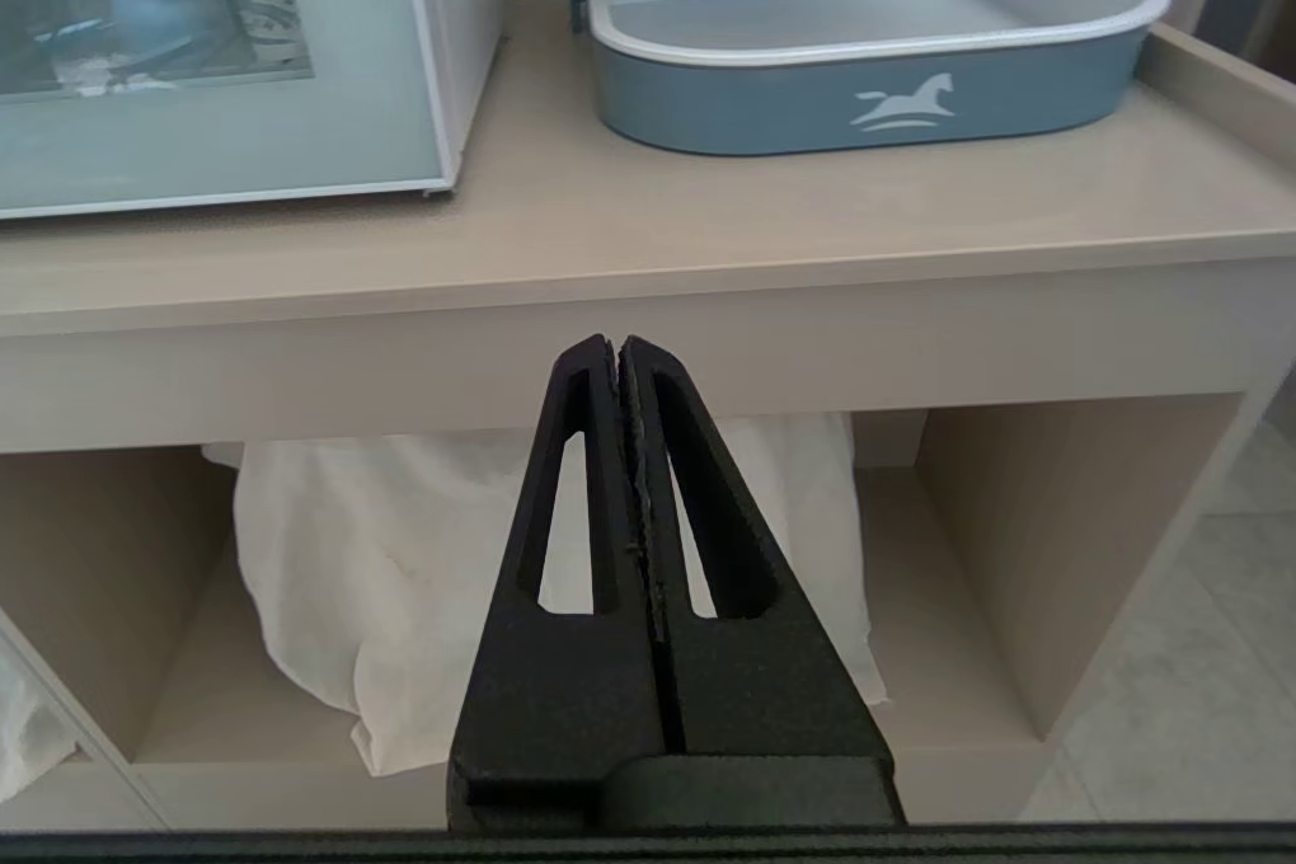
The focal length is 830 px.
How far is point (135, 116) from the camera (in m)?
0.44
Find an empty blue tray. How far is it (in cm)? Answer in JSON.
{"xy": [849, 90], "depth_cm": 46.3}
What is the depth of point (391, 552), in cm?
67.9
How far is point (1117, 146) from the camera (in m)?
0.46
